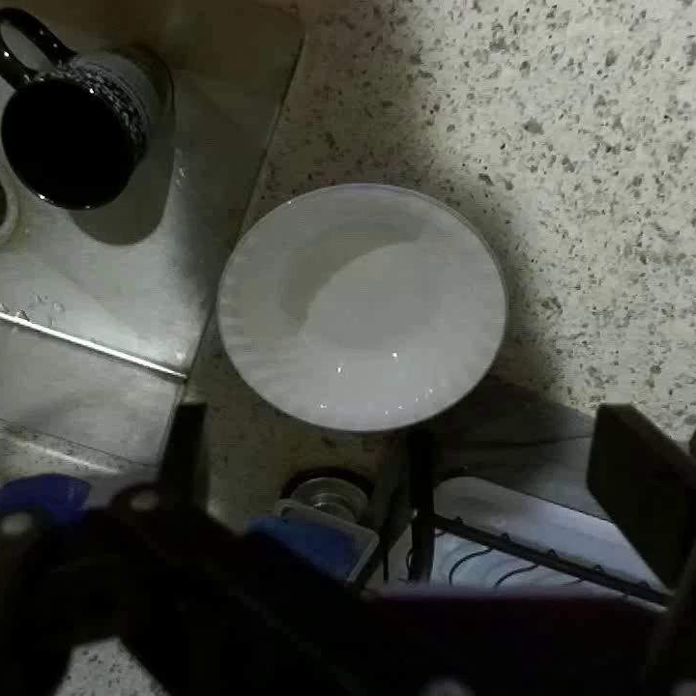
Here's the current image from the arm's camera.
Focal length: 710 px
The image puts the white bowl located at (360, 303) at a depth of 48.2 cm.
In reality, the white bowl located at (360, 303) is 17.9 cm wide.
